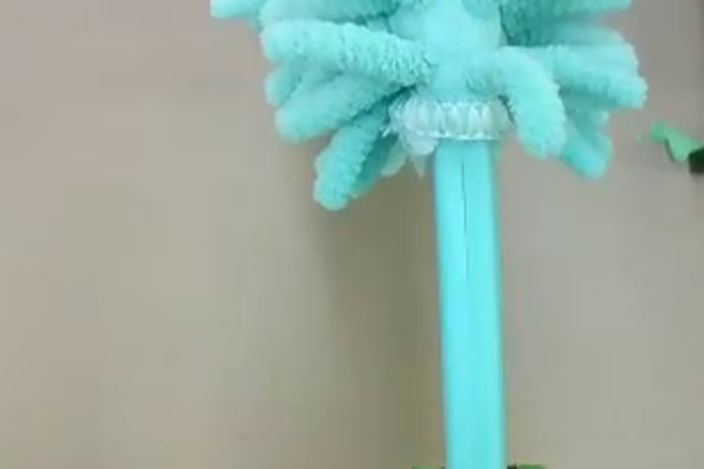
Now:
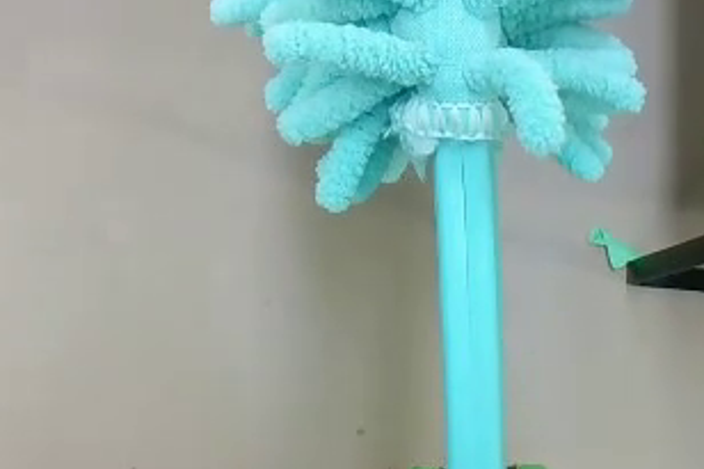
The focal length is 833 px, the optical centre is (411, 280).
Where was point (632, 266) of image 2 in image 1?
[693, 157]
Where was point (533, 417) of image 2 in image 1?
[619, 316]
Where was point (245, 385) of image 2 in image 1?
[334, 331]
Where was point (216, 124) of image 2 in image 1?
[258, 79]
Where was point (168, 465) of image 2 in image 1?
[269, 424]
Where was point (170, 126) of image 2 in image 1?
[211, 89]
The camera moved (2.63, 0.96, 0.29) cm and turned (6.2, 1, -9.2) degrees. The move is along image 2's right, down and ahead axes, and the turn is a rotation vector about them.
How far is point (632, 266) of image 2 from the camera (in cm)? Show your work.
Same point in image 1: (693, 157)
Lens distortion: too large to triangulate
Depth ≈ 35.1 cm
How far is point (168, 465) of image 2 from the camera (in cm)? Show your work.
Same point in image 1: (269, 424)
Lens distortion: too large to triangulate
Depth ≈ 35.7 cm
